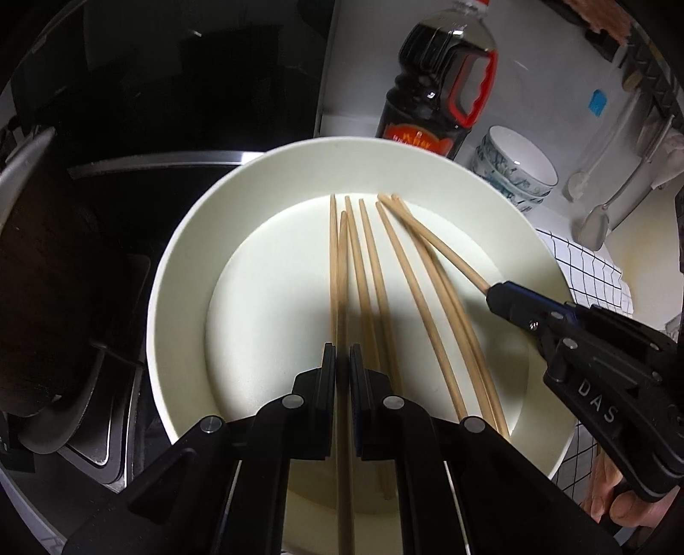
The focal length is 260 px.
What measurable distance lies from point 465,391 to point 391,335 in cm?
7.1

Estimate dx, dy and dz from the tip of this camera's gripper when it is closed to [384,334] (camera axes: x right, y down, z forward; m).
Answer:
(0.029, -0.002, 0.043)

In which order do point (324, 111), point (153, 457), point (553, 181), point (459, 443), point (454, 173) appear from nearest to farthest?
1. point (459, 443)
2. point (153, 457)
3. point (454, 173)
4. point (553, 181)
5. point (324, 111)

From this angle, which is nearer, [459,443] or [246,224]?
[459,443]

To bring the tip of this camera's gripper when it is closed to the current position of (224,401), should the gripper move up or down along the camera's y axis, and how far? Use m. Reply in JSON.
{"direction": "down", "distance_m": 0.035}

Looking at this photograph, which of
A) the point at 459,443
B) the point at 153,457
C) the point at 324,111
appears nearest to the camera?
the point at 459,443

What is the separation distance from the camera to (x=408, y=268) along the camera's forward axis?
0.203 m

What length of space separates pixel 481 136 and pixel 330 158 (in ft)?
0.884

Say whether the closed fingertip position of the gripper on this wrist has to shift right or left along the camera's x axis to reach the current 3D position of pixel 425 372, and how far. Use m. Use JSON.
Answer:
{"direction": "right", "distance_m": 0.057}

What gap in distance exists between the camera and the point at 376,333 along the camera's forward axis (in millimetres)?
173

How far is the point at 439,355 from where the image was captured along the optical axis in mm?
173

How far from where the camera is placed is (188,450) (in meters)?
0.053

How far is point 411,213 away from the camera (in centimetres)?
23.3

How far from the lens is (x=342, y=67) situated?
0.805ft

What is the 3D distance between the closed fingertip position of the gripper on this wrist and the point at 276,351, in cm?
5.0

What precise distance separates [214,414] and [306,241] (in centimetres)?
14.0

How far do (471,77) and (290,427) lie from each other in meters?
0.400

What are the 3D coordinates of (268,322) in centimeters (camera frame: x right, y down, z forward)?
(-4.8, 2.4, 16.6)

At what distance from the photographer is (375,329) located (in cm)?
17.5

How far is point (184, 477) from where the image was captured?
0.144 ft

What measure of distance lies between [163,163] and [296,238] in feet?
0.799

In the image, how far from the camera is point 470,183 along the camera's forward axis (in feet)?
0.680

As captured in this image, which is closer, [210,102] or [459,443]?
[459,443]

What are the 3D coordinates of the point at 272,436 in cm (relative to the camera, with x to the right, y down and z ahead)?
(-1.9, 4.1, 6.2)

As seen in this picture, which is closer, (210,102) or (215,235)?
(215,235)

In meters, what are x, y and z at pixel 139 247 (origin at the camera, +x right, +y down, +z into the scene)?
(-0.197, -0.037, 0.197)

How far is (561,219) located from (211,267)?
589 mm
